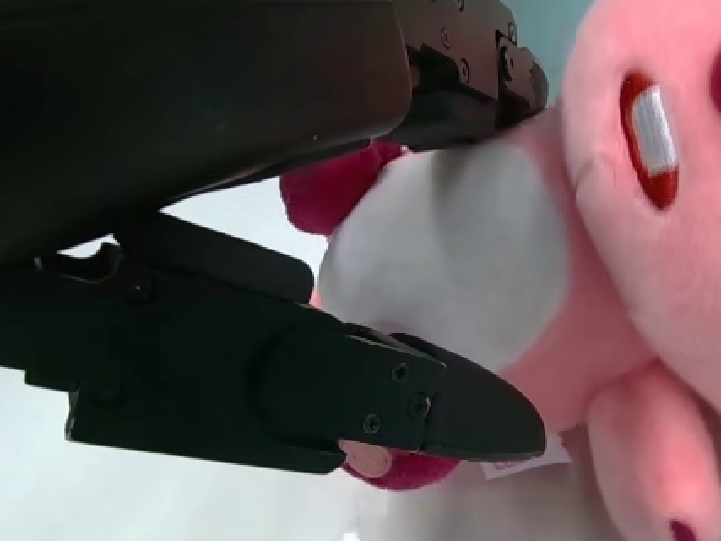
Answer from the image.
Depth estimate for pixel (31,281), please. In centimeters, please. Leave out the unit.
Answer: 8
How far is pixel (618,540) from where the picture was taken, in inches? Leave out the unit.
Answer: 7
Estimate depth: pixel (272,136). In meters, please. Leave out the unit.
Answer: 0.08
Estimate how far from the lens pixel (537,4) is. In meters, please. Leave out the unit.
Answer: 0.27
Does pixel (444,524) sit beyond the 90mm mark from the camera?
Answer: Yes.
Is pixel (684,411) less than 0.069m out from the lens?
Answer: No.
